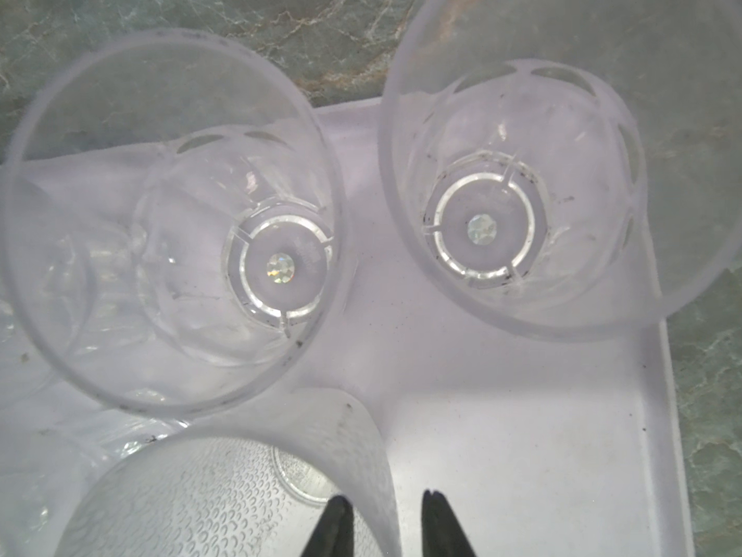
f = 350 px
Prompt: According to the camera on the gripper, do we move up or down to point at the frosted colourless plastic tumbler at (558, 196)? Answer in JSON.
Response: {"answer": "up"}

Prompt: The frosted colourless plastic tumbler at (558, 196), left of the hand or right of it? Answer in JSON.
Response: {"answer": "right"}

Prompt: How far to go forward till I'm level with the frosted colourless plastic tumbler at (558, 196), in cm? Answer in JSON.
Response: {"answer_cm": 10.5}

